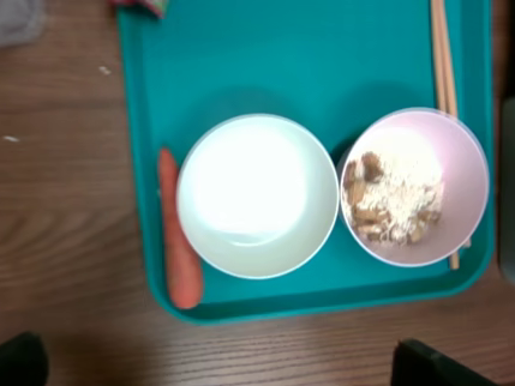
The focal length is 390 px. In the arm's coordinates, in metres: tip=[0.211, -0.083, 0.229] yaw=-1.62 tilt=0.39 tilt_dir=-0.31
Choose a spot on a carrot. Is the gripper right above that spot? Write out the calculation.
Carrot: pixel (180, 245)
Spot straight below the gripper: (192, 244)
Offset right in the image: about -0.008 m
Offset up in the image: about -0.003 m
Image right, in the arm's axes = (cos(yaw), sin(yaw)) = (cos(-1.62), sin(-1.62)) = (-0.049, -0.999)
Image up, in the arm's axes = (-sin(yaw), cos(yaw)) = (0.999, -0.049)
Move = offset right * image right + offset up * image up = -0.008 * (-0.049, -0.999) + (-0.003) * (0.999, -0.049) = (-0.003, 0.008) m
Target = tip + move = (0.211, -0.083) + (-0.003, 0.008) = (0.208, -0.075) m
Distance to move = sqrt((-0.003)^2 + 0.008^2) = 0.009 m
Lined up (within 0.02 m)? 0.009 < 0.02, so yes
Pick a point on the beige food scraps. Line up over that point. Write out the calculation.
Beige food scraps: pixel (390, 197)
Spot straight below the gripper: (192, 244)
Offset right in the image: about 0.160 m
Offset up in the image: about 0.035 m
Image right, in the arm's axes = (cos(yaw), sin(yaw)) = (cos(-1.62), sin(-1.62)) = (-0.049, -0.999)
Image up, in the arm's axes = (-sin(yaw), cos(yaw)) = (0.999, -0.049)
Move = offset right * image right + offset up * image up = 0.160 * (-0.049, -0.999) + 0.035 * (0.999, -0.049) = (0.027, -0.162) m
Target = tip + move = (0.211, -0.083) + (0.027, -0.162) = (0.238, -0.245) m
Distance to move = sqrt(0.027^2 + (-0.162)^2) = 0.164 m
Lined up before moving (within 0.02 m)? 0.164 >= 0.02, so no
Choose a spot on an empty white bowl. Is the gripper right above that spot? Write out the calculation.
Empty white bowl: pixel (255, 195)
Spot straight below the gripper: (192, 244)
Offset right in the image: about 0.053 m
Offset up in the image: about 0.035 m
Image right, in the arm's axes = (cos(yaw), sin(yaw)) = (cos(-1.62), sin(-1.62)) = (-0.049, -0.999)
Image up, in the arm's axes = (-sin(yaw), cos(yaw)) = (0.999, -0.049)
Move = offset right * image right + offset up * image up = 0.053 * (-0.049, -0.999) + 0.035 * (0.999, -0.049) = (0.032, -0.055) m
Target = tip + move = (0.211, -0.083) + (0.032, -0.055) = (0.243, -0.138) m
Distance to move = sqrt(0.032^2 + (-0.055)^2) = 0.064 m
Lined up (within 0.02 m)? 0.064 >= 0.02, so no
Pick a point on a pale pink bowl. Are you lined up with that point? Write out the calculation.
Pale pink bowl: pixel (460, 151)
Spot straight below the gripper: (192, 244)
Offset right in the image: about 0.212 m
Offset up in the image: about 0.072 m
Image right, in the arm's axes = (cos(yaw), sin(yaw)) = (cos(-1.62), sin(-1.62)) = (-0.049, -0.999)
Image up, in the arm's axes = (-sin(yaw), cos(yaw)) = (0.999, -0.049)
Move = offset right * image right + offset up * image up = 0.212 * (-0.049, -0.999) + 0.072 * (0.999, -0.049) = (0.062, -0.215) m
Target = tip + move = (0.211, -0.083) + (0.062, -0.215) = (0.273, -0.298) m
Distance to move = sqrt(0.062^2 + (-0.215)^2) = 0.224 m
Lined up (within 0.02 m)? 0.224 >= 0.02, so no
